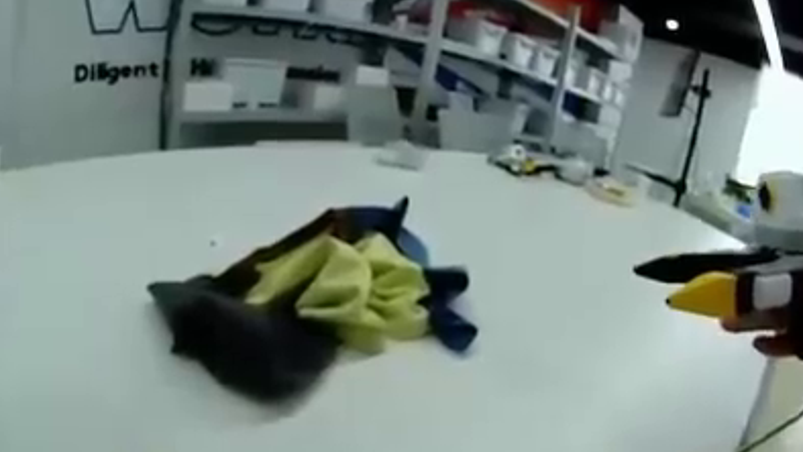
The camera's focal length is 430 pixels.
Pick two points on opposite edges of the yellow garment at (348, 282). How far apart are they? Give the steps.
Actual span: about 15.4 cm
Opposite edges: (283, 255), (427, 316)
Span in pixels = sqrt((427 - 283)^2 + (316 - 255)^2) = 156 px
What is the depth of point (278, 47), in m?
2.457
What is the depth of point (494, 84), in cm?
365.9
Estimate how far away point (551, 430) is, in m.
0.337
